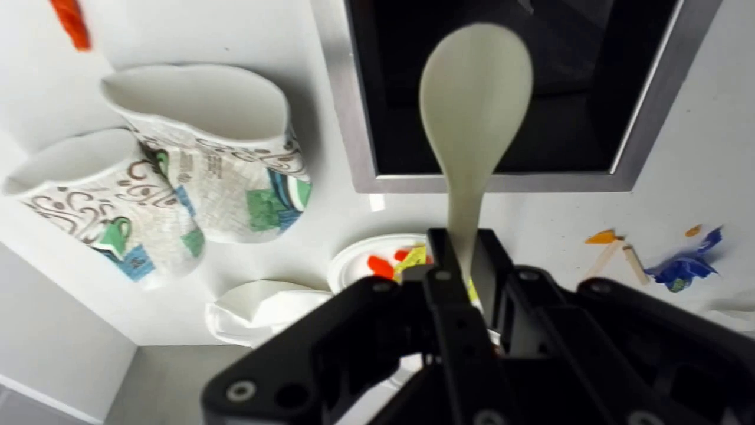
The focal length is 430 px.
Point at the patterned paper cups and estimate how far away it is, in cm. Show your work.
Pixel: (229, 170)
Opposite edges: (172, 65), (288, 226)
Size in the image = sqrt((288 - 172)**2 + (226 - 65)**2) = 198 px
Real size ~ 11.6 cm
Depth = focal length * real size / size in the image = 430 * 11.6 / 198 = 25.2 cm
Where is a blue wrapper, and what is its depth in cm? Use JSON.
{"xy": [684, 266], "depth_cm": 33.7}
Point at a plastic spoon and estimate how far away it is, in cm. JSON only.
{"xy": [476, 88], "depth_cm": 15.5}
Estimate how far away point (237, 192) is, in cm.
27.6
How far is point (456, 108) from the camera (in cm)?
15.7
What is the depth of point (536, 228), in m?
0.328
